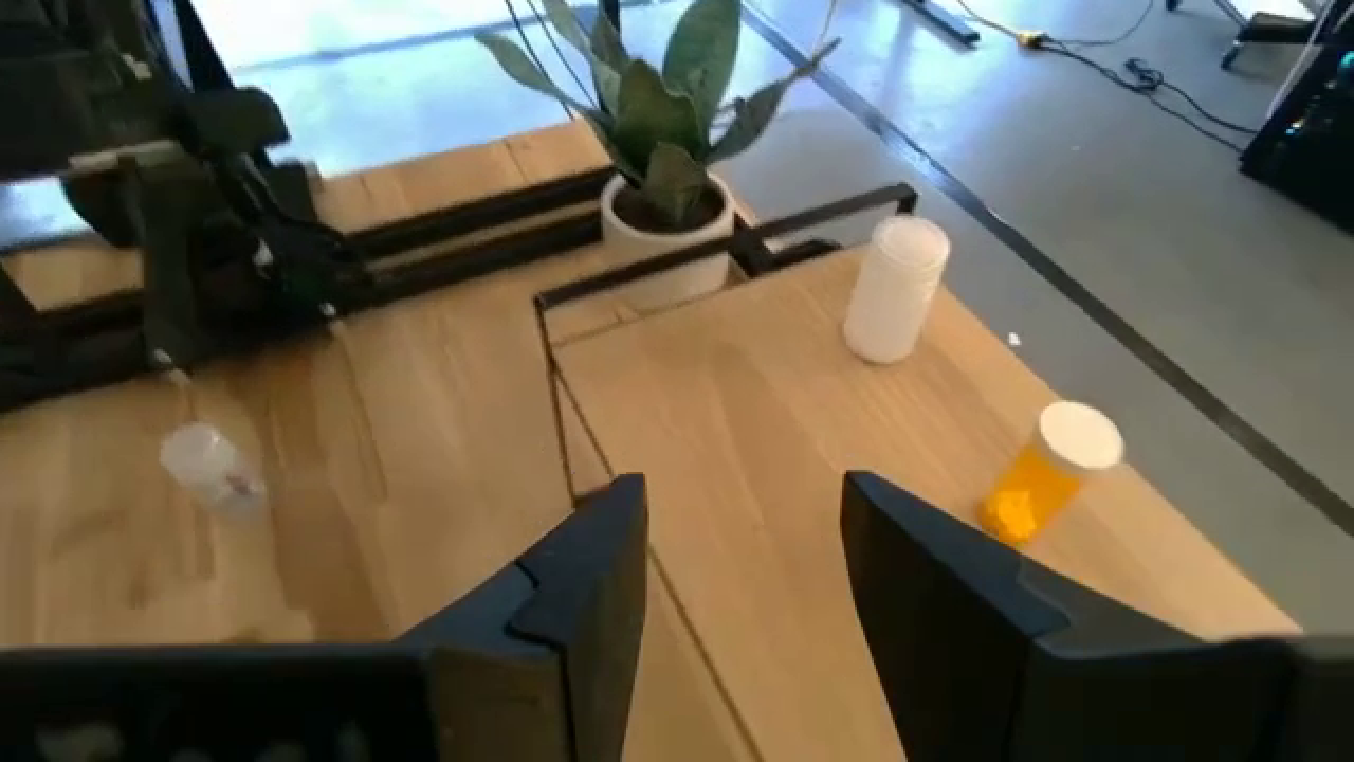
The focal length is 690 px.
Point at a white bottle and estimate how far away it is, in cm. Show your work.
Position in the image: (910, 244)
Edge pixels: (868, 360), (921, 218)
Span in pixels = sqrt((921 - 868)^2 + (360 - 218)^2) = 152 px
Real span ≈ 6.6 cm
Depth = focal length * real span / span in pixels = 690 * 6.6 / 152 = 30.0 cm
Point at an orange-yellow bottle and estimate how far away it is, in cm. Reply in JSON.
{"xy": [1073, 447], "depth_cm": 21.7}
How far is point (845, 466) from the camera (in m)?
0.279
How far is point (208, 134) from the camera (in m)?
0.327
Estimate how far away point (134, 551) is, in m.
0.393
